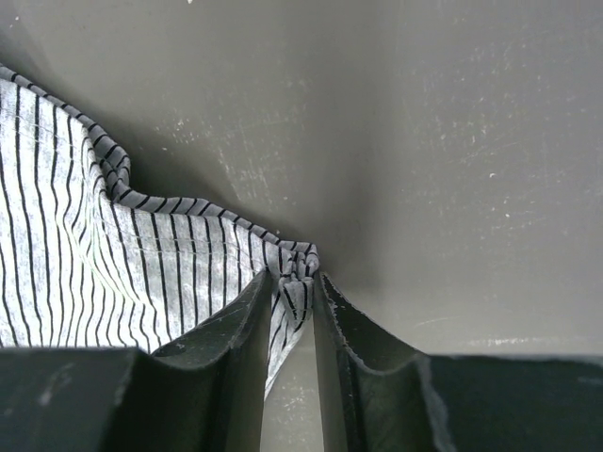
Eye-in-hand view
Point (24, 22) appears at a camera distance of 129 millimeters.
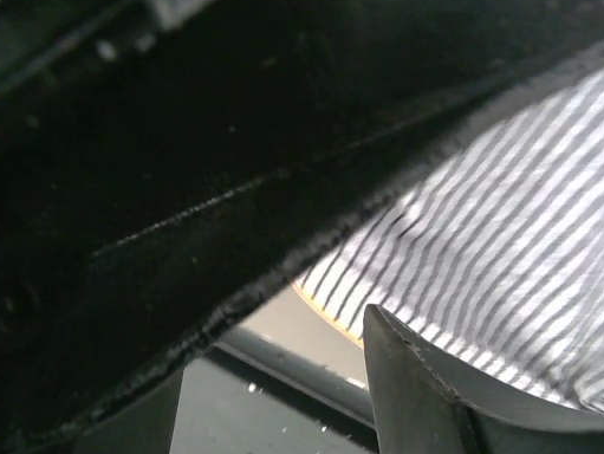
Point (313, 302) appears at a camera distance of 194 millimeters.
